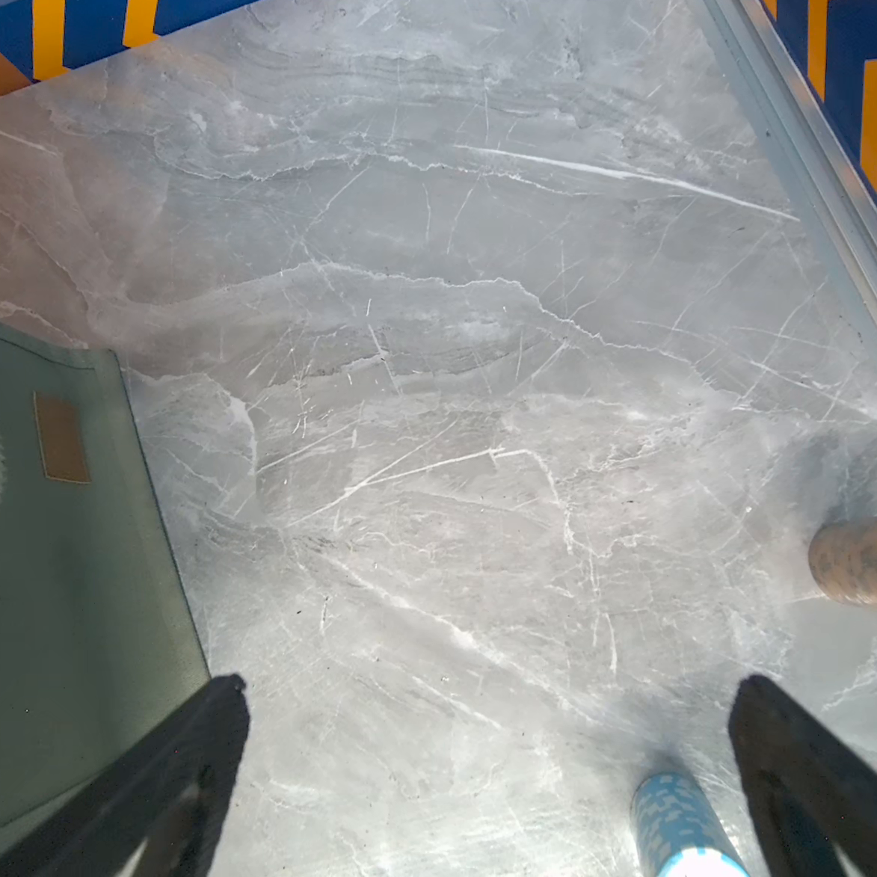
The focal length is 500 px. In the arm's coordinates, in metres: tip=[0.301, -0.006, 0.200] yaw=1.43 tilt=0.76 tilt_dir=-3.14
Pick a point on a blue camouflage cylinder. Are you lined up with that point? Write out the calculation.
Blue camouflage cylinder: at (685, 847)
Where the gripper would land if lowered vertically: (538, 623)
Gap right in the image ≈ 0.057 m
Gap up in the image ≈ -0.070 m
Image right, in the arm's axes = (cos(yaw), sin(yaw)) = (cos(1.43), sin(1.43)) = (0.140, 0.990)
Image up, in the arm's axes = (-sin(yaw), cos(yaw)) = (-0.990, 0.140)
Move = gap right · image right + gap up · image up = 0.057 · (0.140, 0.990) + (-0.070) · (-0.990, 0.140) = (0.077, 0.047) m
New position = tip + move = (0.301, -0.006) + (0.077, 0.047) = (0.378, 0.041) m
Distance to move = √(0.077² + 0.047²) = 0.090 m
Lined up (within 0.02 m)? 0.090 ≥ 0.02, so no
